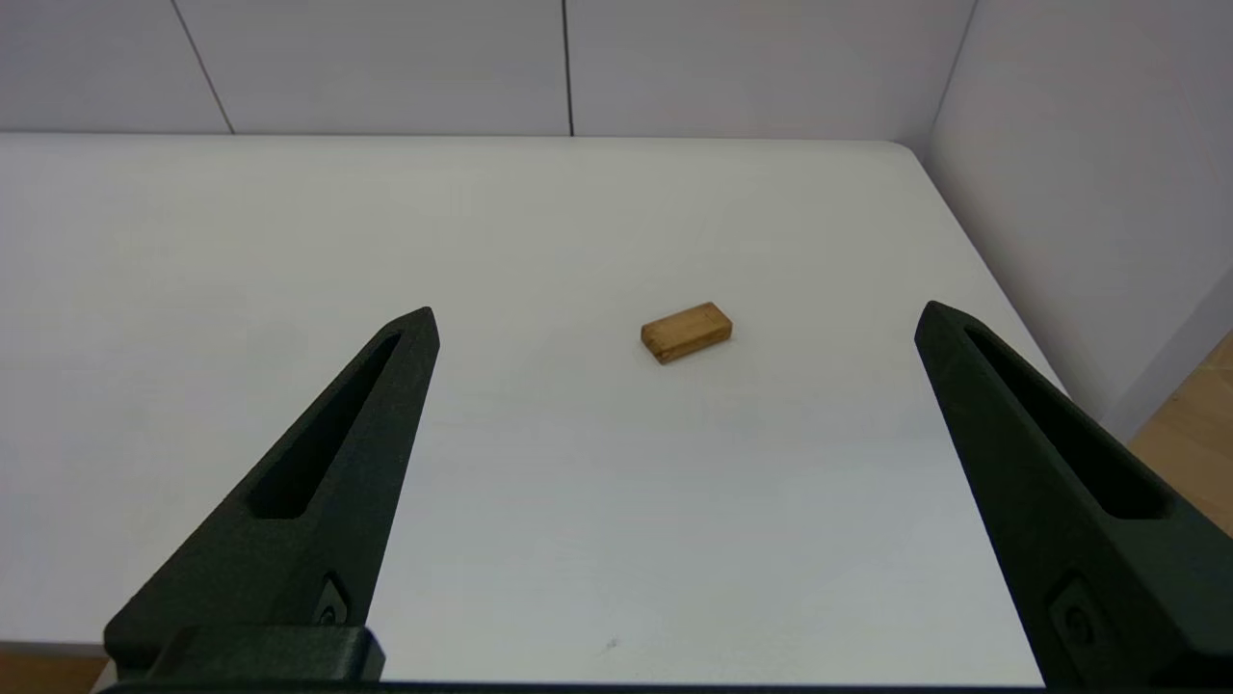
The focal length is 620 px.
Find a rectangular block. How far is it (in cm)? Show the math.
Position in the image: (691, 329)
Endpoints: (647, 347), (725, 316)
Apparent size = √((725 − 647)² + (347 − 316)²) = 84 px
True size ≈ 6.3 cm
Distance from the camera = focal length × true size / apparent size = 620 × 6.3 / 84 = 46.5 cm
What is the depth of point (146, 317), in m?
0.486
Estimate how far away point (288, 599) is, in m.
0.068
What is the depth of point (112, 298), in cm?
50.3
